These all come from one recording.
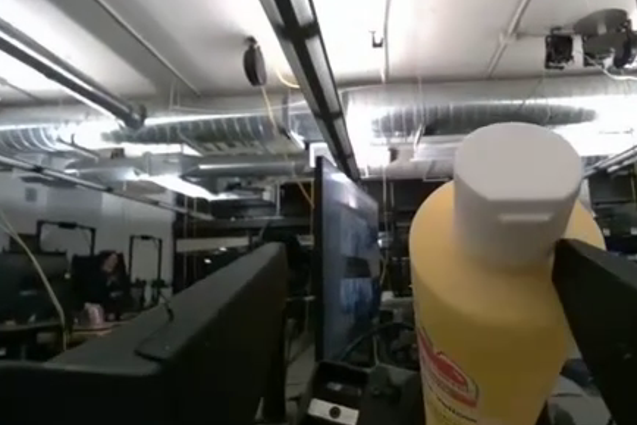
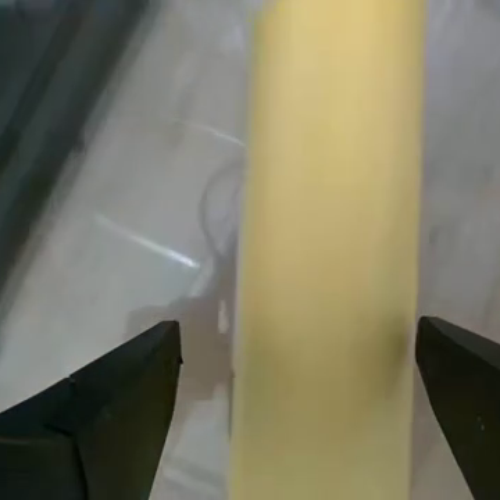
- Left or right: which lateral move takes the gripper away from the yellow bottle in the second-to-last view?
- left
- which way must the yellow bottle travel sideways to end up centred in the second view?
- left
